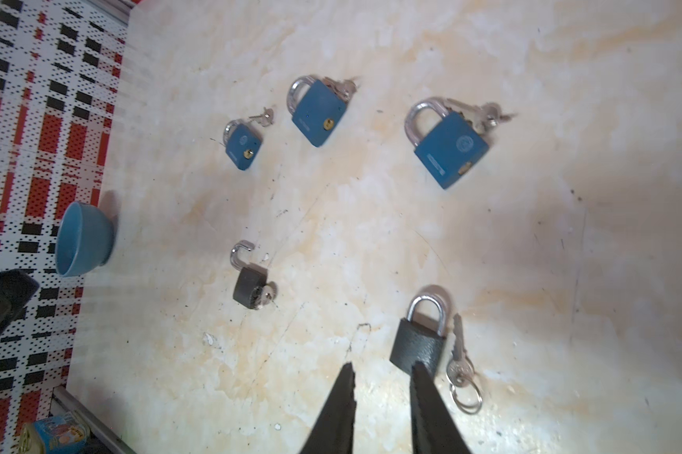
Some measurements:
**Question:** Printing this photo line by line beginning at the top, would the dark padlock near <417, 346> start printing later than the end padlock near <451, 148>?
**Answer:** yes

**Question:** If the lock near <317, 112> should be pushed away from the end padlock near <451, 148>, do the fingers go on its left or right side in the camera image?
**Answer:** right

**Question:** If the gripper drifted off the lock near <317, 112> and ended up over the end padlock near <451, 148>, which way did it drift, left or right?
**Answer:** right

